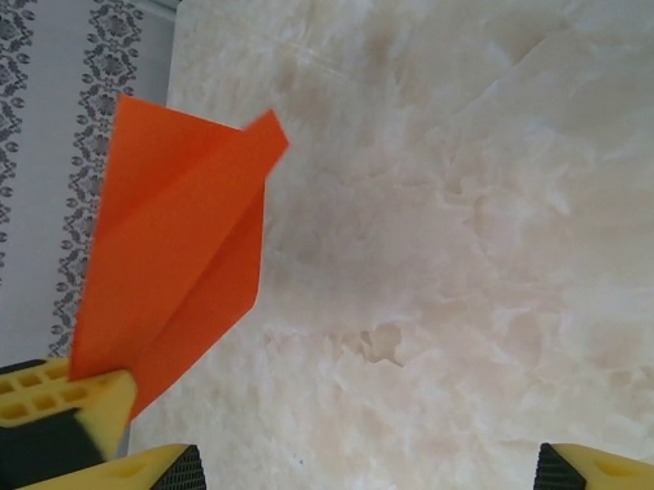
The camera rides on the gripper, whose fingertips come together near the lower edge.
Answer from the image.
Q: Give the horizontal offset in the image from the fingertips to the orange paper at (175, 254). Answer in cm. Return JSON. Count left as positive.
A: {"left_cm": 8.8}
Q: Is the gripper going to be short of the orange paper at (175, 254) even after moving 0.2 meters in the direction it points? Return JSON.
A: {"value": false}
